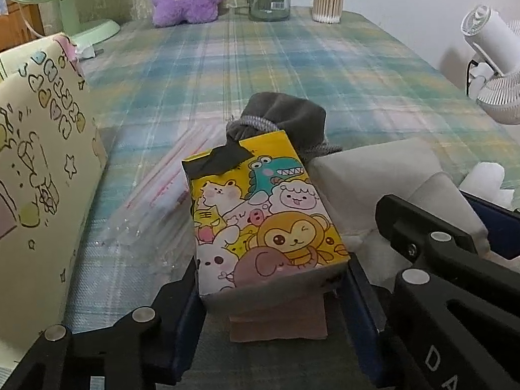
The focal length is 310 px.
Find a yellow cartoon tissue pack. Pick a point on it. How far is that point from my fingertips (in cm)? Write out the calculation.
Where the fingertips would meet: at (272, 257), depth ≈ 13.1 cm
Yellow cartoon tissue pack: at (270, 246), depth ≈ 10.0 cm
Forward = object depth − fingertip depth = 10.0 − 13.1 = -3.1 cm
Right of the fingertips ≈ -0.1 cm
Down from the fingertips ≈ -1.2 cm
Straight-line distance = √(forward² + right² + down²) = √((-3.1)² + (-0.1)² + (-1.2)²) = 3.3 cm
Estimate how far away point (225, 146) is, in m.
0.139
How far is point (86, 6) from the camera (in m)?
0.508
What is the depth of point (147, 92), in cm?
28.1
